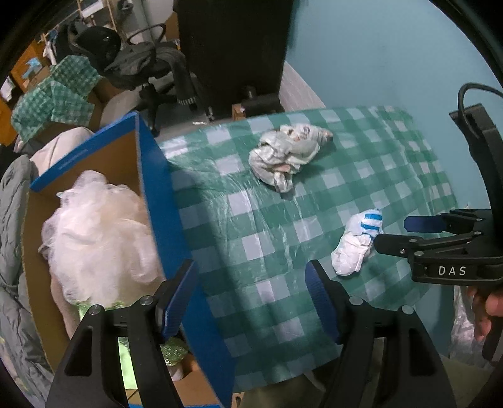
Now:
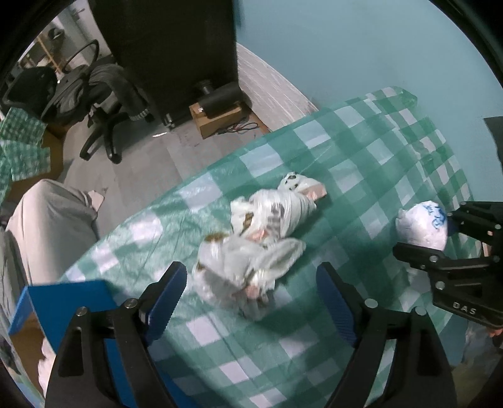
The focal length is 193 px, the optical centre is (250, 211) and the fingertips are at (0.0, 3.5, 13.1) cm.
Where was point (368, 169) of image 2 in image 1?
[362, 141]
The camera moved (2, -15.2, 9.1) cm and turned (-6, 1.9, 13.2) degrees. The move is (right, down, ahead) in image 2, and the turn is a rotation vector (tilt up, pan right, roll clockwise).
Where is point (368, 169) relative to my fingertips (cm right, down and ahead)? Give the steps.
Same point in image 1: (362, 141)
Lens distortion: too large to triangulate
Depth by eye ≈ 19.3 cm
Right of the camera ≈ 13.9 cm
Down from the camera ≈ -4.9 cm
Offset = (right, down, depth) - fingertips = (13.9, -4.9, 19.3) - (0.0, 3.5, 13.1) = (13.9, -8.4, 6.2) cm
Between the fingers? no
